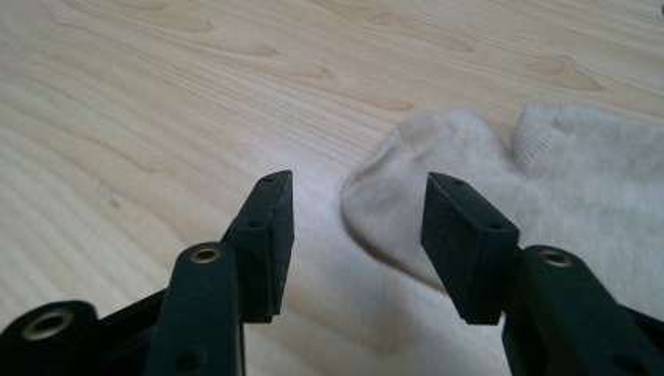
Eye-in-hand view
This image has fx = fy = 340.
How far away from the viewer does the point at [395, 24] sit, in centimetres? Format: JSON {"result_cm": 20.6}
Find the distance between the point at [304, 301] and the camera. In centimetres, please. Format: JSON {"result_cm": 12.7}
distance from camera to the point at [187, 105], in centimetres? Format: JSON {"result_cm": 17.7}
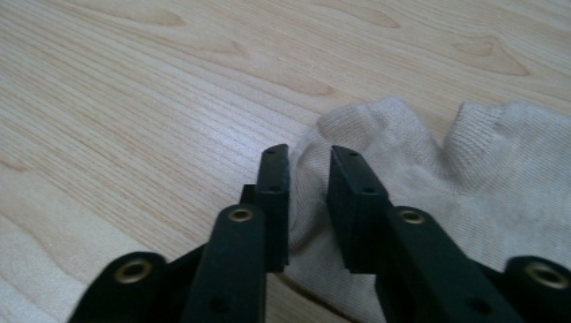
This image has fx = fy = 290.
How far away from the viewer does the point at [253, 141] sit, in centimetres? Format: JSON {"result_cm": 12.1}
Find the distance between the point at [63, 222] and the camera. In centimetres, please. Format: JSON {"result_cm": 10.4}
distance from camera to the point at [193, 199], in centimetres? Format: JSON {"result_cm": 10.9}
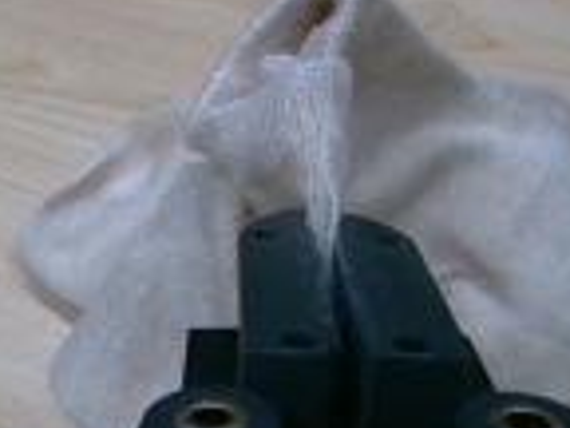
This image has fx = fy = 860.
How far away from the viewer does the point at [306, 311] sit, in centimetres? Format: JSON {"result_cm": 8.6}
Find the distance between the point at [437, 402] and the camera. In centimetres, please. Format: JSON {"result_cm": 7.7}
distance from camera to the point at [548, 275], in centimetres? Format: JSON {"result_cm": 18.3}
